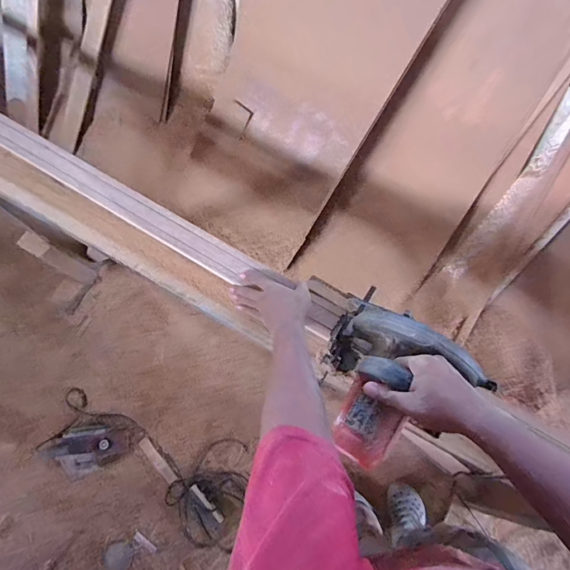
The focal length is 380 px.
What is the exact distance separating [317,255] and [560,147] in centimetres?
83.8

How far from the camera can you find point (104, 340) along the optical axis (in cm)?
154.7

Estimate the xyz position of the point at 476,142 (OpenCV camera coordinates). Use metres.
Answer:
(0.627, -0.466, 1.247)

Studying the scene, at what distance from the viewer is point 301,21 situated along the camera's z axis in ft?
4.00

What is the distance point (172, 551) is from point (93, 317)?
92.7cm

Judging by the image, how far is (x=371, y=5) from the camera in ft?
3.61

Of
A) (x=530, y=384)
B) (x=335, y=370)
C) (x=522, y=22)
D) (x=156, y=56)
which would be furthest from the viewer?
(x=156, y=56)

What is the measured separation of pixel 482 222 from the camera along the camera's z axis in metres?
1.31

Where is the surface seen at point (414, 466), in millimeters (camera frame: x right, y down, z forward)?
(453, 632, 1325)

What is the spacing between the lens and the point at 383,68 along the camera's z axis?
1.14 metres

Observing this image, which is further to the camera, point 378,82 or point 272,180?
point 272,180

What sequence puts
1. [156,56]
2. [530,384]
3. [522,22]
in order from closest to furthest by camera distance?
[522,22] < [530,384] < [156,56]

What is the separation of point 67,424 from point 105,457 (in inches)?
9.01

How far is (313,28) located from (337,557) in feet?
4.53

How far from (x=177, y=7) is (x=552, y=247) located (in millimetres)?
1622

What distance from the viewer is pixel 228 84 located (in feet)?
4.57

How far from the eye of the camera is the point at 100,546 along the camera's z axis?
134.3 centimetres

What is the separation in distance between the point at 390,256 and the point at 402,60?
24.85 inches

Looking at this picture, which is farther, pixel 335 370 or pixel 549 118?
pixel 549 118

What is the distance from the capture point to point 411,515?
125.8 centimetres

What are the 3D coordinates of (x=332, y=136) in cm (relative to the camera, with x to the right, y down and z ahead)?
(15.6, -48.7, 124.5)

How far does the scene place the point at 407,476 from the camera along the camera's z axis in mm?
1321
